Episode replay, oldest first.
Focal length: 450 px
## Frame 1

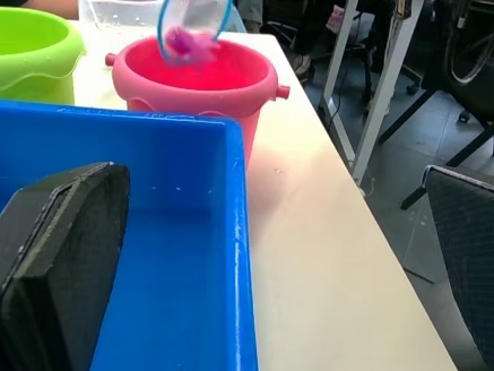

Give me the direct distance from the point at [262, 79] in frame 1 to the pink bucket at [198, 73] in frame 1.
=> 5.4 centimetres.
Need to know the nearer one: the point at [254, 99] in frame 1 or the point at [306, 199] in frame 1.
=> The point at [254, 99] in frame 1.
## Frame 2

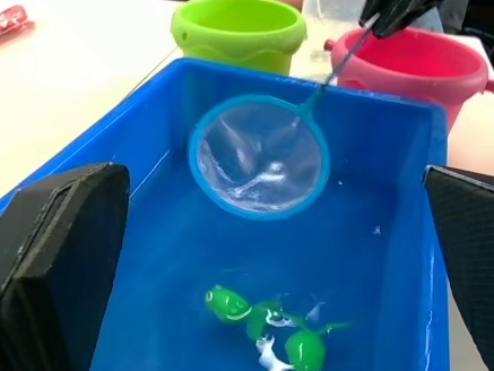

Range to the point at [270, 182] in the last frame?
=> 27.1 centimetres.
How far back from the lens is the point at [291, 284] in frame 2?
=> 23.9 centimetres.
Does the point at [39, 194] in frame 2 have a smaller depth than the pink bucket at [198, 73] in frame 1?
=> Yep.
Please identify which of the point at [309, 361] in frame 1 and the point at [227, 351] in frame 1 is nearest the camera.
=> The point at [227, 351] in frame 1.
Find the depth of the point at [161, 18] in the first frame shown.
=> 31.9 centimetres.
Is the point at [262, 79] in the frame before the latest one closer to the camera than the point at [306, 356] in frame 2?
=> Nope.
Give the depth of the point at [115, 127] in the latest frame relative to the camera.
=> 26.0 centimetres.
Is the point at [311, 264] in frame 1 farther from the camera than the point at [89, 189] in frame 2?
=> Yep.
